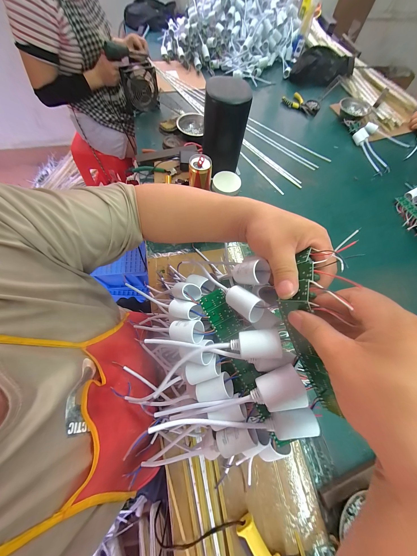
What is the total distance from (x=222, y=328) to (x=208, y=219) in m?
0.164

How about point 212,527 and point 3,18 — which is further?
point 3,18

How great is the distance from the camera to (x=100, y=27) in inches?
29.14

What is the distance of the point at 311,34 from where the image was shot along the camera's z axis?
2.944ft

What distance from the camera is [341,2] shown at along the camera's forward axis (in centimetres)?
107.3

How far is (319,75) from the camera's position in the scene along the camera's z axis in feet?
3.001

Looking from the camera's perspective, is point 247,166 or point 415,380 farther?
point 247,166

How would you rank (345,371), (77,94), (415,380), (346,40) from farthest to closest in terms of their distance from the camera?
(346,40) → (77,94) → (345,371) → (415,380)

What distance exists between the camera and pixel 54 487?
167 millimetres

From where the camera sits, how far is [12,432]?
0.156 meters

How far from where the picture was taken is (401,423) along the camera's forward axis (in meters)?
0.096

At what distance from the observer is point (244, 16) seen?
79.5 centimetres

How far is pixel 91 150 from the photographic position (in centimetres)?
99.5

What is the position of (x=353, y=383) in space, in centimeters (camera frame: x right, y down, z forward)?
(9.2, 6.7, 11.6)

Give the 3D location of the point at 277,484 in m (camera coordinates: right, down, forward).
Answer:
(0.127, 0.379, 0.338)

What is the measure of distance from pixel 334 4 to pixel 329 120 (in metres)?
1.011

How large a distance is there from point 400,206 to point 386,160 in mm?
233

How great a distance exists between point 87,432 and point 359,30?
230.9 cm

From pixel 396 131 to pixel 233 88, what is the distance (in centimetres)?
77.4

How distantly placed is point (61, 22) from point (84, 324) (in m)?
1.023

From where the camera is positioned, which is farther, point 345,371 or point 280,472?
point 280,472

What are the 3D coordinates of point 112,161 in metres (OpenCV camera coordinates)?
(-0.547, -0.664, 1.051)

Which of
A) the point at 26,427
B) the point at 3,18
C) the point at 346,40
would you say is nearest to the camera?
the point at 26,427
